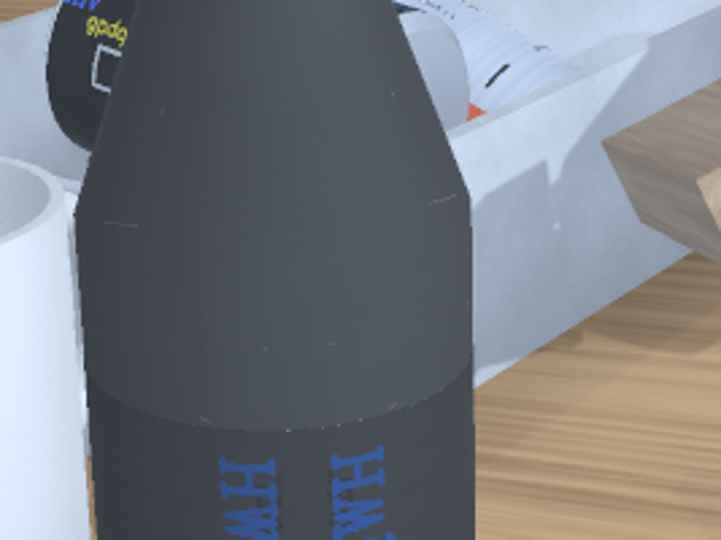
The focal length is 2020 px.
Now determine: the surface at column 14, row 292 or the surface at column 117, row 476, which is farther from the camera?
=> The surface at column 14, row 292.
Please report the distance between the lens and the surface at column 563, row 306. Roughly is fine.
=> Around 604 millimetres.
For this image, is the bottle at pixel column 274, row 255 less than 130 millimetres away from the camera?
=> No.
